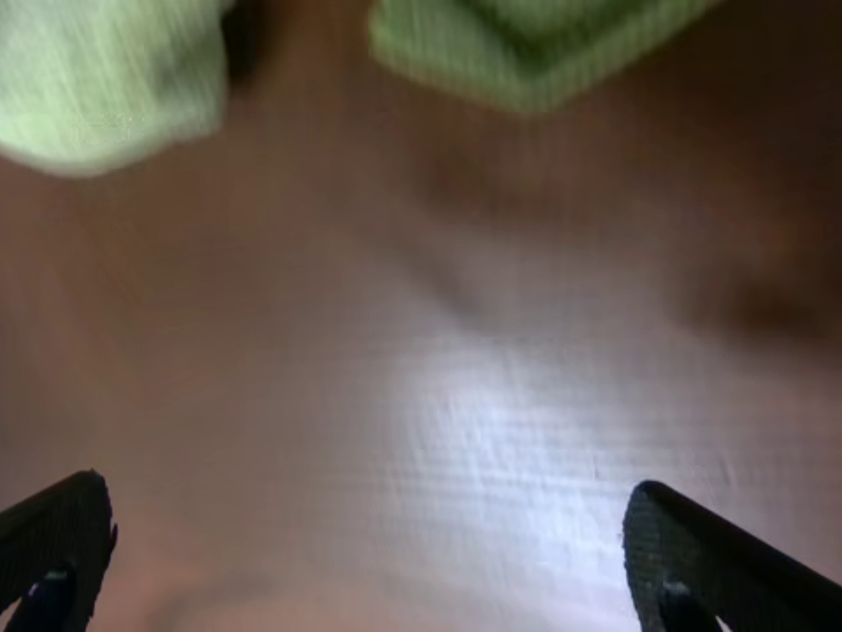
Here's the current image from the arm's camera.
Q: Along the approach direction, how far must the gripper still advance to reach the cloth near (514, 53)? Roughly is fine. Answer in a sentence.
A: That'd be 51 mm.
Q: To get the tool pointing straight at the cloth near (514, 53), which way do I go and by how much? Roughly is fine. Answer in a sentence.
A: Shift it 29 mm right and 71 mm up.
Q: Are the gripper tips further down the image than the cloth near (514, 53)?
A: Yes.
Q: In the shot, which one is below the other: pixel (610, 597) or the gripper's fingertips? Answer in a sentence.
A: In the shot, pixel (610, 597) is below the gripper's fingertips.
